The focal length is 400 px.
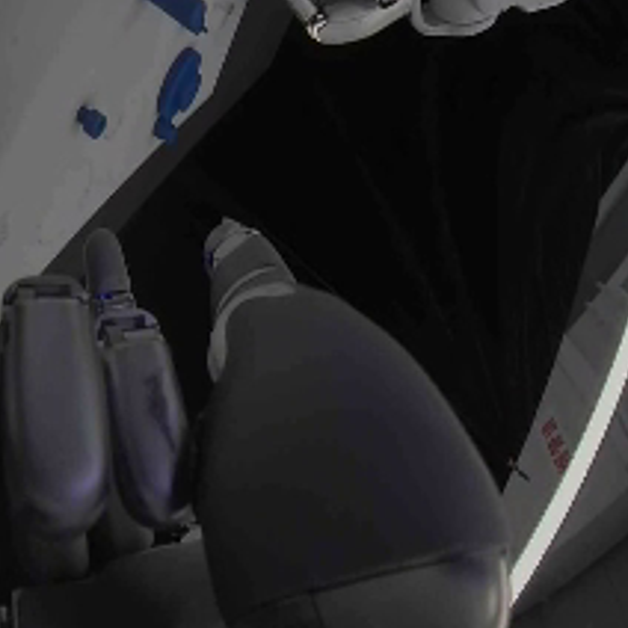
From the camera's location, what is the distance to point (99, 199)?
12.04 inches

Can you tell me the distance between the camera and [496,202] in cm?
93.7

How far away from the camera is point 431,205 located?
89.0cm

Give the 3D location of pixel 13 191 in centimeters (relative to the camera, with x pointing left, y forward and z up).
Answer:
(14.6, 15.6, 5.0)

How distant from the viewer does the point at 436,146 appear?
86.3cm

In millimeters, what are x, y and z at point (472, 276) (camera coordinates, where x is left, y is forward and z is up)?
(-394, 969, 70)

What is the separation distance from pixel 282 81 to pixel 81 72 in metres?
0.70

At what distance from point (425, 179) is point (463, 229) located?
0.467ft

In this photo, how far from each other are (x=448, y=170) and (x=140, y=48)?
798mm

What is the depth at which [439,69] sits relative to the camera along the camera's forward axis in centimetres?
83.9

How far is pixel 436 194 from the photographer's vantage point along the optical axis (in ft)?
2.91

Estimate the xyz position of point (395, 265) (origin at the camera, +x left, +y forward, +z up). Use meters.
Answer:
(-0.186, 0.911, 0.087)

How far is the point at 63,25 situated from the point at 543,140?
3.675 ft

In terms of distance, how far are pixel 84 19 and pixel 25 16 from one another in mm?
40

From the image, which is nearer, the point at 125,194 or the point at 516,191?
the point at 125,194

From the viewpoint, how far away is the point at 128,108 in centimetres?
26.6

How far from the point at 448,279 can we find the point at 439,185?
18.2cm

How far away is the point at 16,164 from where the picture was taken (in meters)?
0.15

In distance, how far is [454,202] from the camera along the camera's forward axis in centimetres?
90.2
